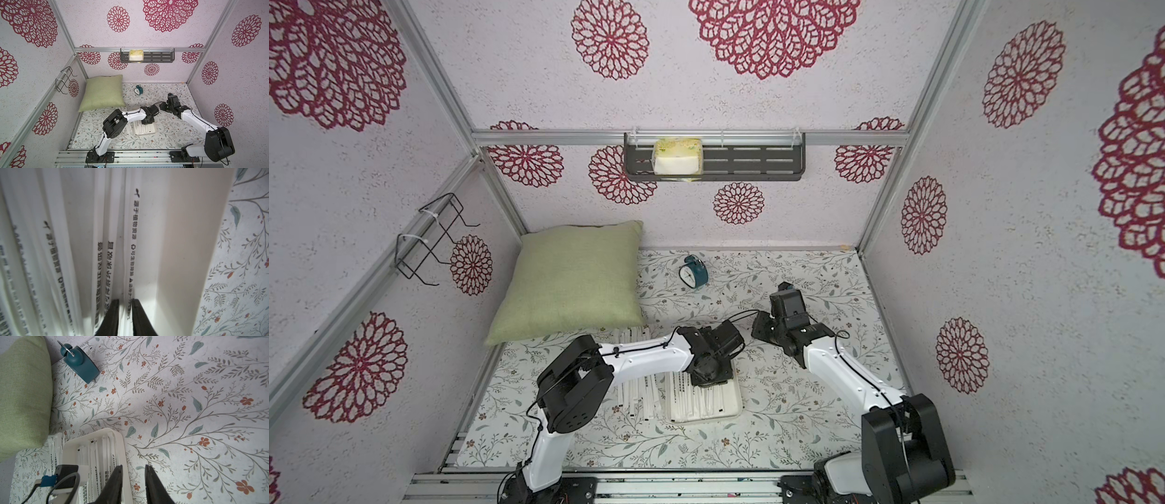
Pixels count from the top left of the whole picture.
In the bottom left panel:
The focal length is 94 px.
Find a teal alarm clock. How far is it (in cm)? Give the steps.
Position in the image: (81, 365)
Endpoints: (69, 366), (84, 352)
Span in pixels = sqrt((84 - 69)**2 + (366 - 352)**2) = 21 px
Actual span ~ 5.4 cm
Distance = focal length * actual span / span in pixels = 94 * 5.4 / 21 = 24.2 cm
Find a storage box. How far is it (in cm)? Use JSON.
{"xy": [93, 436], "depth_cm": 26.2}
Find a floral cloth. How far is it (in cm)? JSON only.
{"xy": [189, 409], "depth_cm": 19.1}
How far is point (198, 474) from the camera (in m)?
0.170
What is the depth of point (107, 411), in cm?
27.8
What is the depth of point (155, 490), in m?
0.065
